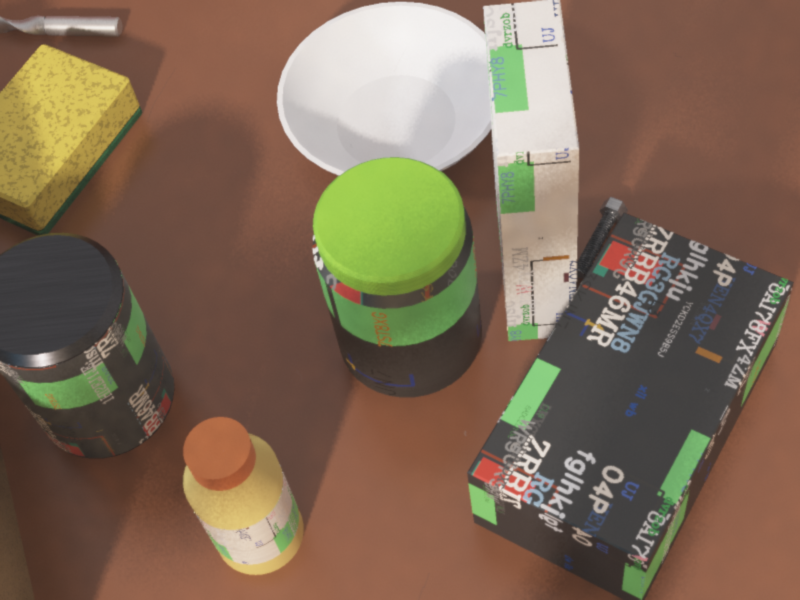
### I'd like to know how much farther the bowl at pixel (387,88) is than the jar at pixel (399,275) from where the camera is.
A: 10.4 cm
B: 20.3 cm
B

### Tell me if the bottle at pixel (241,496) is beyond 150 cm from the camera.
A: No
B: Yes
A

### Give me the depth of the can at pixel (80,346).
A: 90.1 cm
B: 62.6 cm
B

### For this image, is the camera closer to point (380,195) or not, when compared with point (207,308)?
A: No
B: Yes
B

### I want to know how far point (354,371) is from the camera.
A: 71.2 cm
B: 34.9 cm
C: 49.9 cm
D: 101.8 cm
A

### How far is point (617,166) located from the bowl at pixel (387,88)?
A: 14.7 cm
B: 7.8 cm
A

